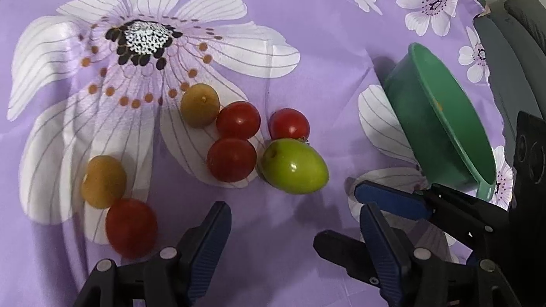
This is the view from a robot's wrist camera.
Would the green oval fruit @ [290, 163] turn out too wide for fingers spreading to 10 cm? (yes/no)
no

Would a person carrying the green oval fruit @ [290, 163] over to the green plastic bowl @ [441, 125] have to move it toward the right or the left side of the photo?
right

